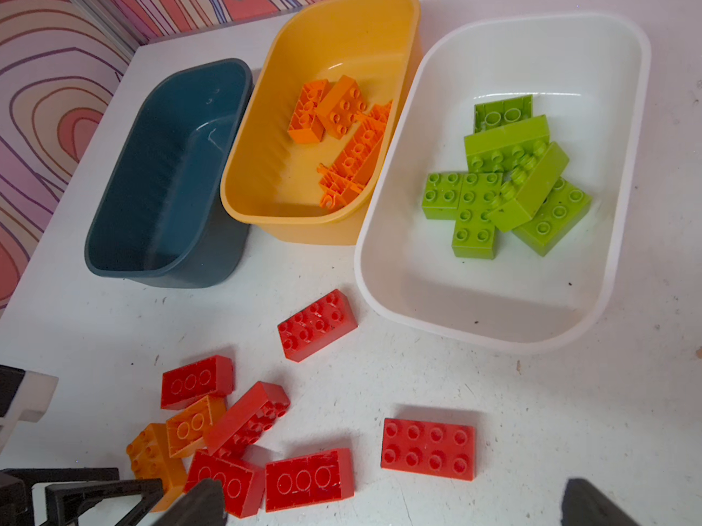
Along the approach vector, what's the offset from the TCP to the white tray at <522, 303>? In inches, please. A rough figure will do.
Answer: Approx. 7 in.
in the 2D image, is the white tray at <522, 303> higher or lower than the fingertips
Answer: The white tray at <522, 303> is higher in the 2D image.
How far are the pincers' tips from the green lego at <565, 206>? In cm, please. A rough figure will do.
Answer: My estimate: 24 cm.
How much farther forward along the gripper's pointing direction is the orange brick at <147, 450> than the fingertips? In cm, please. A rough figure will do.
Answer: The orange brick at <147, 450> is 17 cm ahead.
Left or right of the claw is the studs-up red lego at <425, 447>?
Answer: Right, I think.
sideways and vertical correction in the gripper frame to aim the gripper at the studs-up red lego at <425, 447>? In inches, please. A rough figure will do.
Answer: Move the gripper 1 in right and 4 in down.
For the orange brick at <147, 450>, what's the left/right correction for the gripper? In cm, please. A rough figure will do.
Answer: I'd say 21 cm left.
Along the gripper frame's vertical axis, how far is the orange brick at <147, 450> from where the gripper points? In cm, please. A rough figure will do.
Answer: For the arm to point straight at the orange brick at <147, 450>, its up/down shift in the tool frame is 18 cm down.
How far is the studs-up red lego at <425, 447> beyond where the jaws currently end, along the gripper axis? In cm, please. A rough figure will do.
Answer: About 12 cm along the axis.
